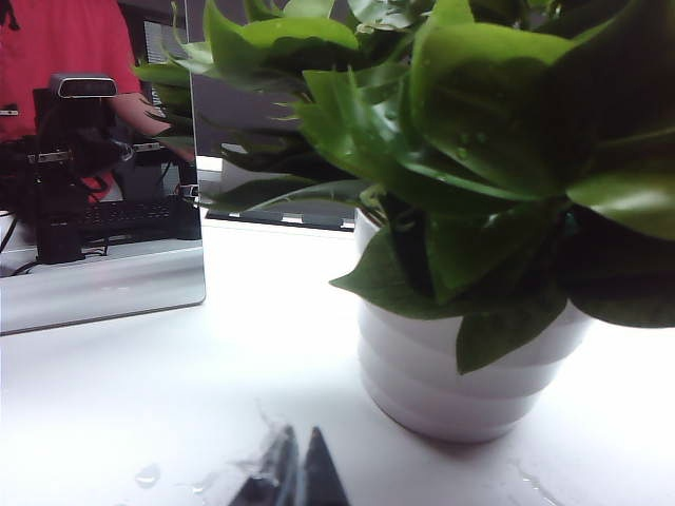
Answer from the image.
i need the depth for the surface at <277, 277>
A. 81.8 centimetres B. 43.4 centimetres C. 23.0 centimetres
B
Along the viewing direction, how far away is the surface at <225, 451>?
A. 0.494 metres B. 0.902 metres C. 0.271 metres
C
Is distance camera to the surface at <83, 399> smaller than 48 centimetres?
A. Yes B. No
A
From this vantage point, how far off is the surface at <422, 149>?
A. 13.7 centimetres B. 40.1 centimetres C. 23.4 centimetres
A
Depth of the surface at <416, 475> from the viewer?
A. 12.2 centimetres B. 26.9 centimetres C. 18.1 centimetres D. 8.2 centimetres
B
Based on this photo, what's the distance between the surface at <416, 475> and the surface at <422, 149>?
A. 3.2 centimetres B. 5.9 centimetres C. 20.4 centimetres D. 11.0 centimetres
C
